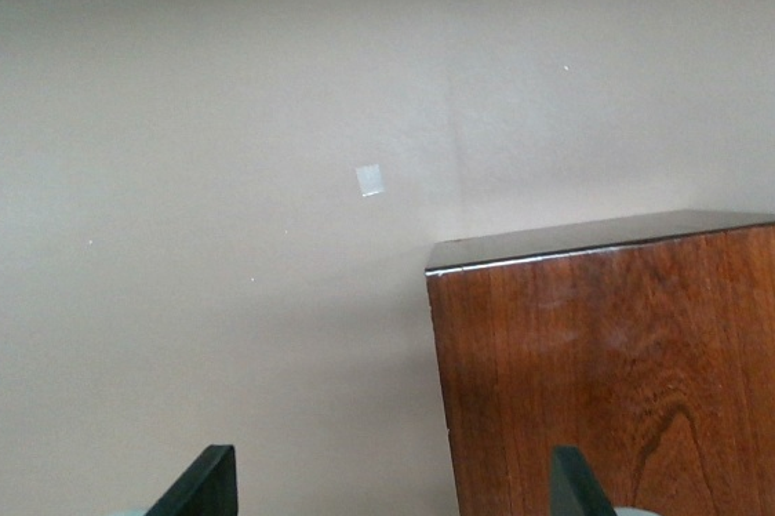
How far across, left or right, is the block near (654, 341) from the jaws? Use centimeters. Positive means right. Answer: +16.0
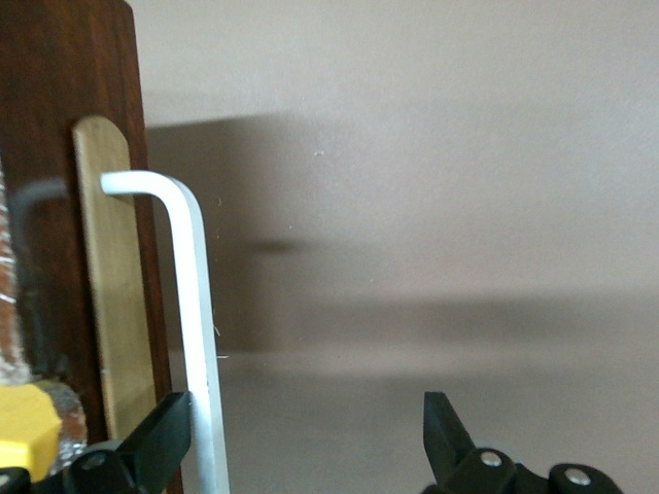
How far across, left or right, is the yellow block from the jaws? Use centimeters. Count right as positive. Answer: -9.0
